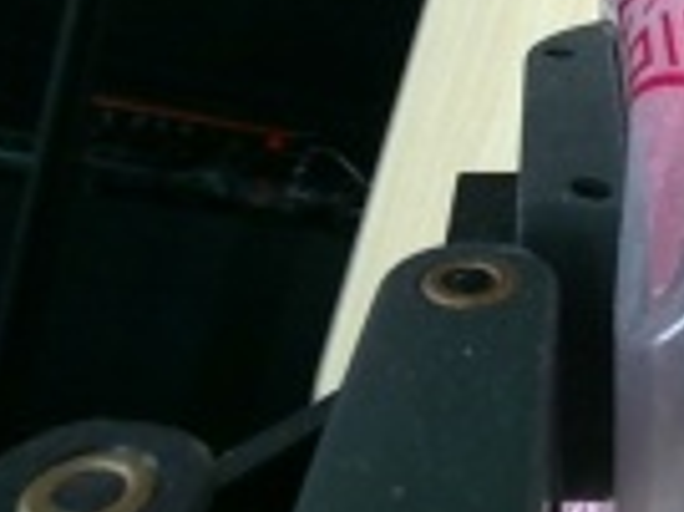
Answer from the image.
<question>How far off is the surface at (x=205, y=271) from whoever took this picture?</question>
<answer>5.4 ft.</answer>
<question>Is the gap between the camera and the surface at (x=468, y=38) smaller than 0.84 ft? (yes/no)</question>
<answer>No.</answer>
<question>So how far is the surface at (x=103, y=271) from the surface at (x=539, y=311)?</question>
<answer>5.2 ft.</answer>
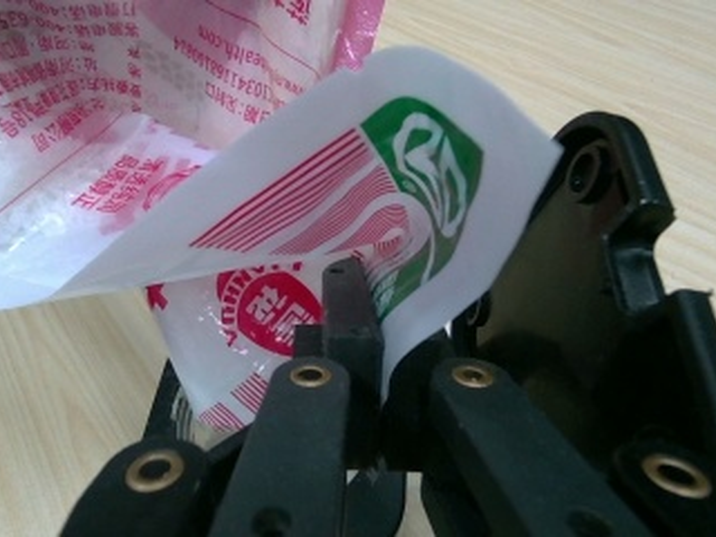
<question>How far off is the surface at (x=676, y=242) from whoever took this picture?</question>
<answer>0.9 ft.</answer>
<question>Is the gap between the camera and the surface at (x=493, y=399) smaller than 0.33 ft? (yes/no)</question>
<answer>Yes.</answer>
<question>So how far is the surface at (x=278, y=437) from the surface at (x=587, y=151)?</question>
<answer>0.2 ft.</answer>
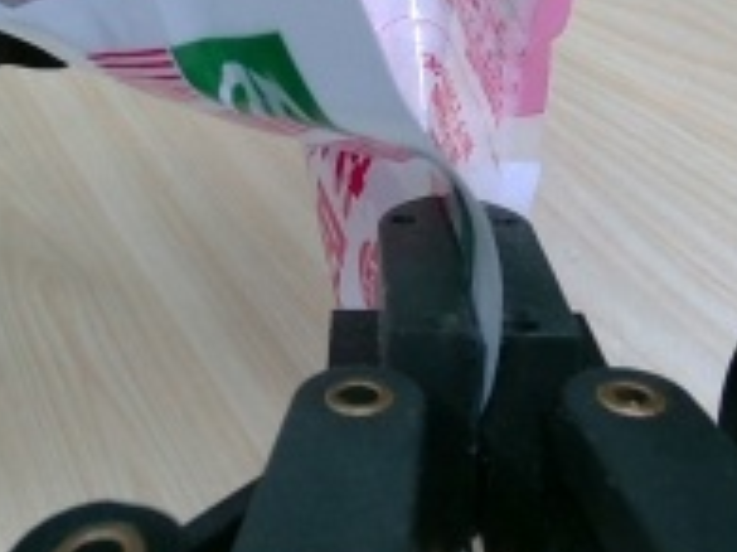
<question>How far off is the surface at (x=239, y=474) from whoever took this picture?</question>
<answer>0.9 ft.</answer>
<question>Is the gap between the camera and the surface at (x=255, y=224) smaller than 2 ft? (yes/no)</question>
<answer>Yes.</answer>
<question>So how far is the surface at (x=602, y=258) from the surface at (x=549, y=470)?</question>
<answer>0.8 ft.</answer>
